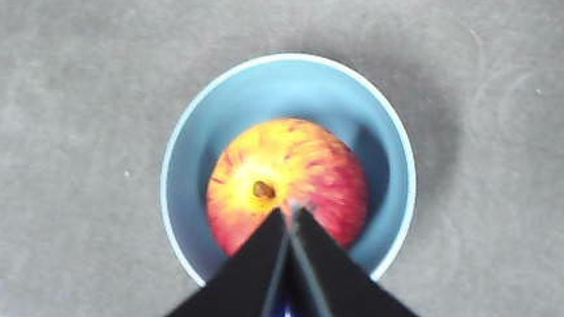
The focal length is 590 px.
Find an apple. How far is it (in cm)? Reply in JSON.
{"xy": [284, 182], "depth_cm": 26.0}
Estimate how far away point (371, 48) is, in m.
0.330
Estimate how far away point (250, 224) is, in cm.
26.1
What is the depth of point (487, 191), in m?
0.300
